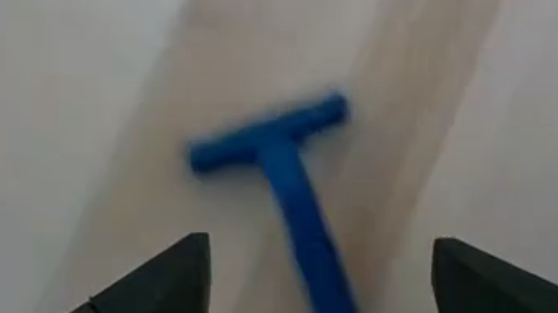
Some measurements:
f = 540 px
Am I, at my fingertips, closer than 20 mm to the blue razor @ (x=303, y=218)? Answer yes or no.
no
